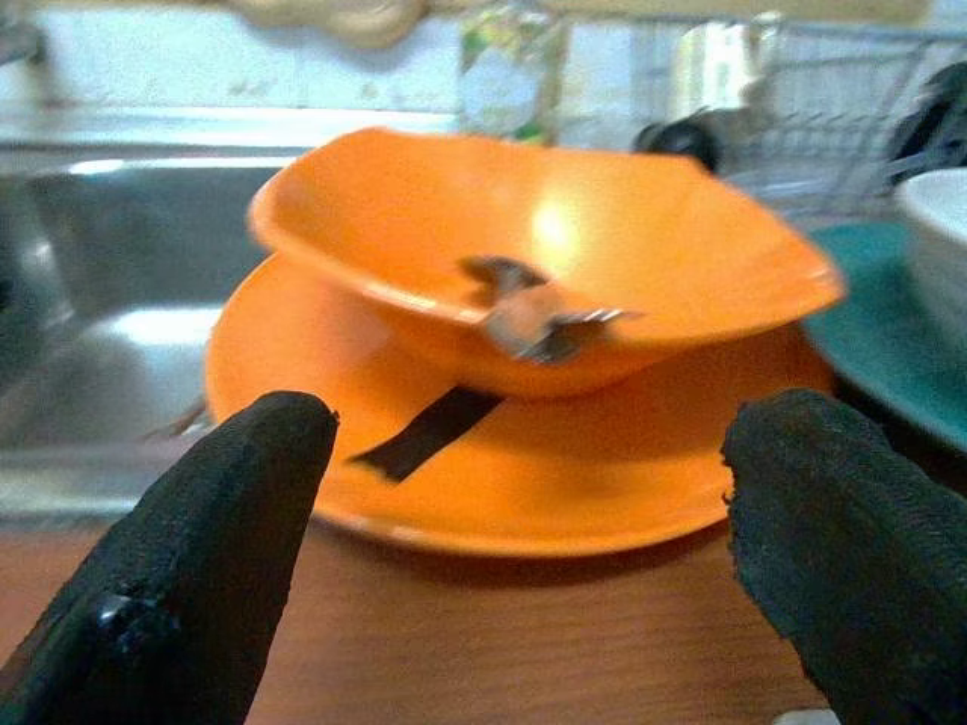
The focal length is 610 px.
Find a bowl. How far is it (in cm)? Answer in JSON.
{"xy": [680, 225], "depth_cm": 25.5}
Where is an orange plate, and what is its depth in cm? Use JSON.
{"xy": [612, 468], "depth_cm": 18.1}
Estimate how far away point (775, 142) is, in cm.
48.0
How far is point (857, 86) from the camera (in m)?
0.581
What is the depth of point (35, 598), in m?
0.151
